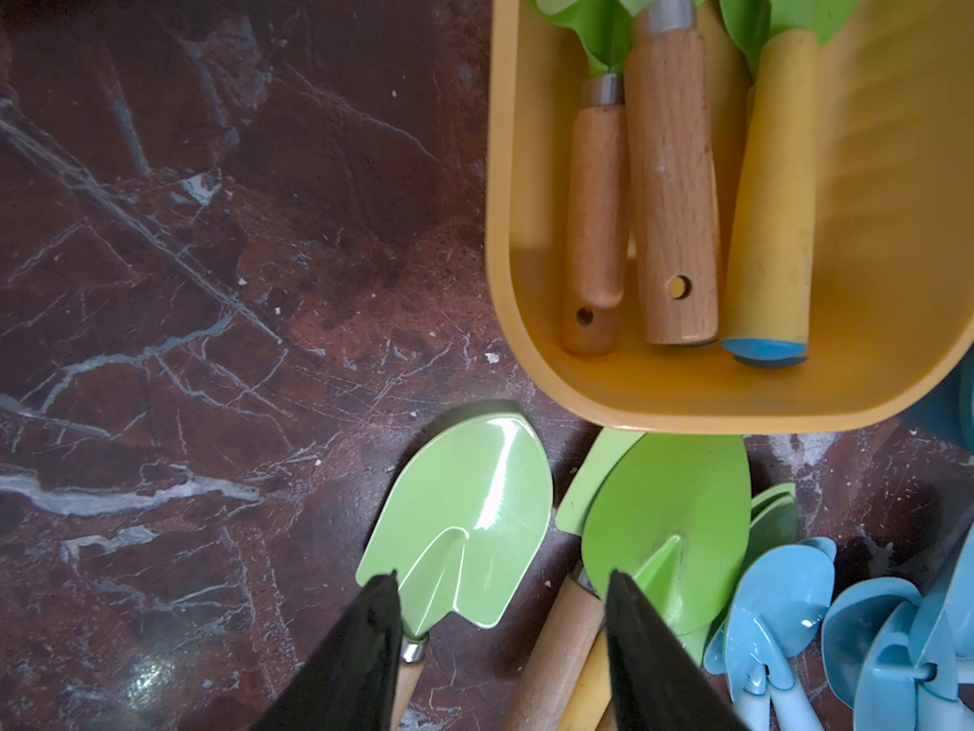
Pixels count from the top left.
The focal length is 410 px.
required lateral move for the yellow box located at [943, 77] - Right
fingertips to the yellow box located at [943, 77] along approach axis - 10.6 centimeters
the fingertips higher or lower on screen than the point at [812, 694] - Higher
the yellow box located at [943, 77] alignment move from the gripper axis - Right by 15.4 centimeters, up by 10.7 centimeters
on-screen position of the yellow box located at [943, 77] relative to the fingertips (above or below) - Above
